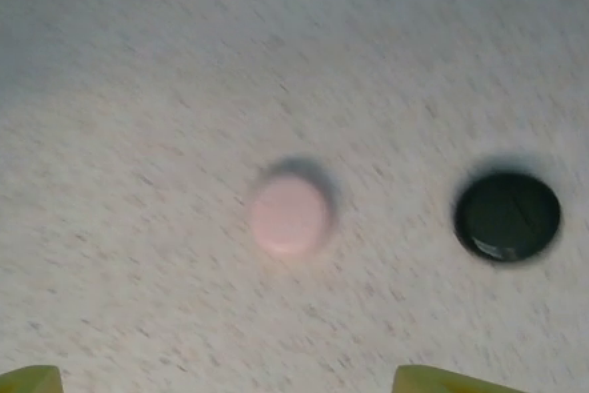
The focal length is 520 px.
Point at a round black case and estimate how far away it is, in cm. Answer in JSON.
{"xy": [508, 216], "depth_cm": 25.4}
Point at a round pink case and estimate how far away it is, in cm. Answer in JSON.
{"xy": [291, 213], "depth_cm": 29.1}
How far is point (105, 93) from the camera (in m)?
0.361
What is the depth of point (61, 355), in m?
0.339
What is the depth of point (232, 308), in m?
0.309
